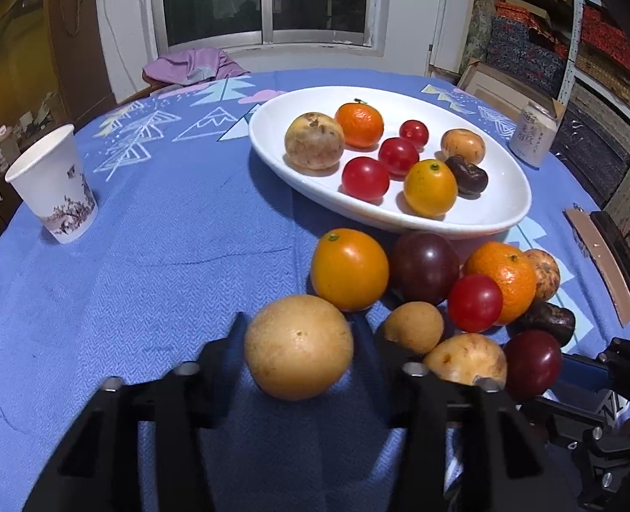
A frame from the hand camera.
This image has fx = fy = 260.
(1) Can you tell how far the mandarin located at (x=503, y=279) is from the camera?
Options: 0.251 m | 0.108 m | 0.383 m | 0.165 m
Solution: 0.108 m
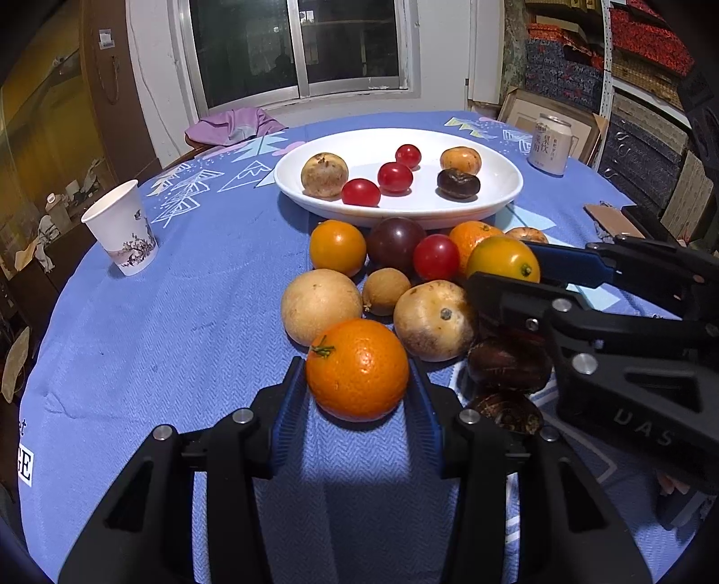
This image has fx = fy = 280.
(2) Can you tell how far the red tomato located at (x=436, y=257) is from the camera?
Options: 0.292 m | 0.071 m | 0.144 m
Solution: 0.144 m
